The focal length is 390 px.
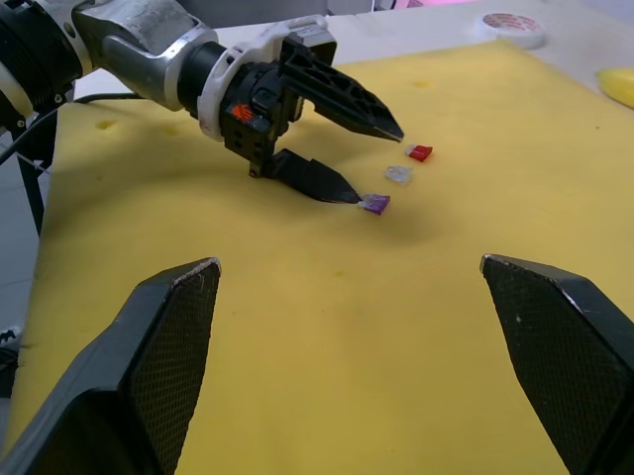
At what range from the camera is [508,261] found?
92mm

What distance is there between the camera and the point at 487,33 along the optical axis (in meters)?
0.557

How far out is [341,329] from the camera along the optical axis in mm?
200

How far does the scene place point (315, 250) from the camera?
9.35 inches

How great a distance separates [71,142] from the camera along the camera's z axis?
0.312 m

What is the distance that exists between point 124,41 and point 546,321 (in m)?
0.272

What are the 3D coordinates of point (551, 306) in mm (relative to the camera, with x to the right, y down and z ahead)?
(45, 13, 75)

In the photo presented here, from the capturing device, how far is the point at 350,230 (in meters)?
0.252

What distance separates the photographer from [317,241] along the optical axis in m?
0.243

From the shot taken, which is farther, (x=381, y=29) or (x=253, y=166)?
(x=381, y=29)

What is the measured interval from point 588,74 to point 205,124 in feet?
1.549

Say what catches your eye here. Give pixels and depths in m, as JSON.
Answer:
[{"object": "red fuse", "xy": [420, 152], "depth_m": 0.314}]

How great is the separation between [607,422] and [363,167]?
25.3 centimetres

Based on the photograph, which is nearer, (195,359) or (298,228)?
(195,359)

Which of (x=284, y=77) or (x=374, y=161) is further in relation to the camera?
(x=374, y=161)

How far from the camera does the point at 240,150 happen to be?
0.264m

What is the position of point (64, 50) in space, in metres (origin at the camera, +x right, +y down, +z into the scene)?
(-0.164, -0.120, 0.249)

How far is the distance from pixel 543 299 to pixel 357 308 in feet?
0.448
